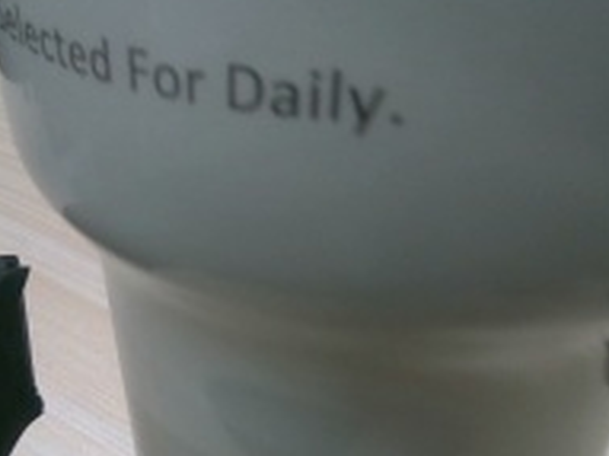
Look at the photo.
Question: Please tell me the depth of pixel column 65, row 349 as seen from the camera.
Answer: Approximately 26.4 cm.

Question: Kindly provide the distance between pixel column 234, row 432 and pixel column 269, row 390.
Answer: Best guess: 1.0 cm.

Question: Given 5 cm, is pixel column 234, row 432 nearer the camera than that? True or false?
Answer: false

